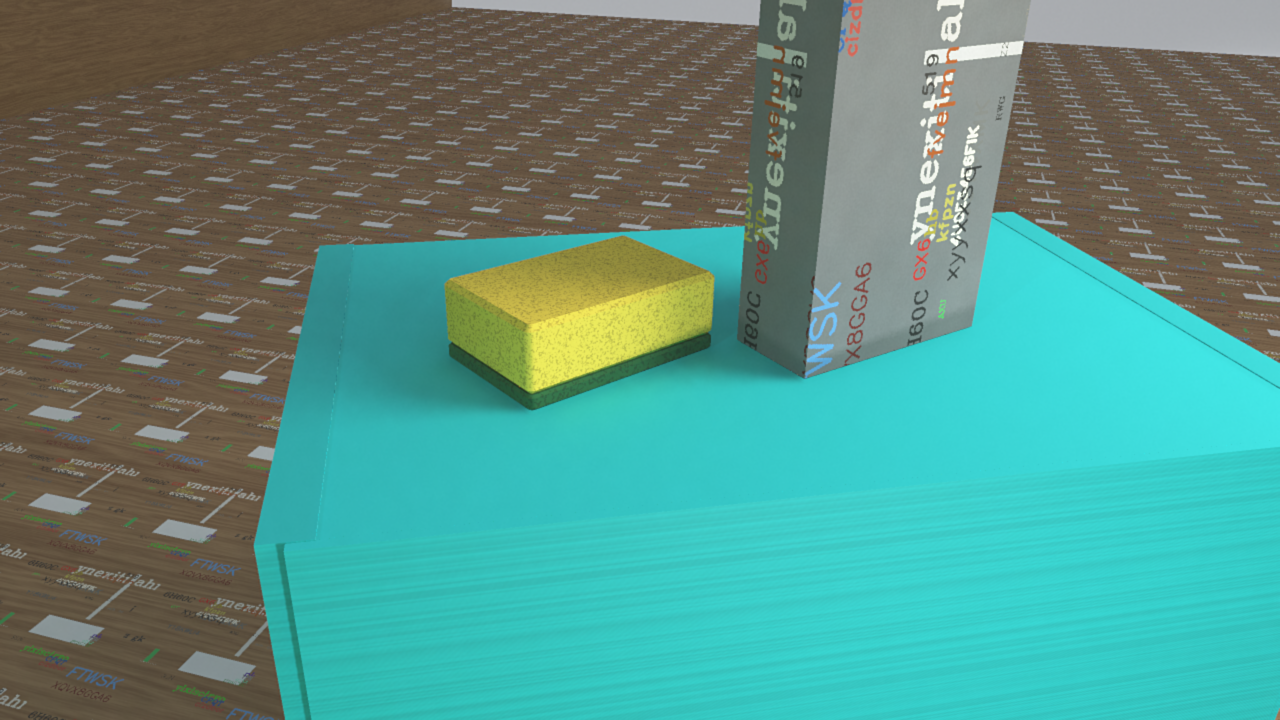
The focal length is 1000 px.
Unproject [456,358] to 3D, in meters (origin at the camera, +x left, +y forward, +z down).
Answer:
(0.069, 0.374, -0.001)

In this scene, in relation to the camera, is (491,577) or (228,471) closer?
(491,577)

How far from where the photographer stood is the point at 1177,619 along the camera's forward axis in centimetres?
36.0

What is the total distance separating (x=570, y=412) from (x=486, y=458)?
3.9 cm

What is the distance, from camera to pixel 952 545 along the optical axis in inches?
12.64

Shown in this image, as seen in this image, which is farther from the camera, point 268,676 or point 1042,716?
point 268,676

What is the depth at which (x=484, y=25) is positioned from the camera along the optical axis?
4.513 meters

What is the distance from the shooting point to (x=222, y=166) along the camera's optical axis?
2.337 m

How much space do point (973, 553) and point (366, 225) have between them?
71.03 inches

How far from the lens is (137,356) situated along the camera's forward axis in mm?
1434

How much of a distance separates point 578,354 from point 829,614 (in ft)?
0.394

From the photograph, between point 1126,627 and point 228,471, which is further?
point 228,471

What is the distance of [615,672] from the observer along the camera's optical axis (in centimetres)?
31.5

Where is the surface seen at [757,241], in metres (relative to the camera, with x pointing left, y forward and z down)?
(-0.044, 0.373, -0.044)

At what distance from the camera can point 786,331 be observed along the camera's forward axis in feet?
1.217

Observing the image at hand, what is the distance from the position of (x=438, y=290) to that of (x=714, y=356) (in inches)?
5.21

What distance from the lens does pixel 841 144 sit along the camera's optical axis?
0.333 m
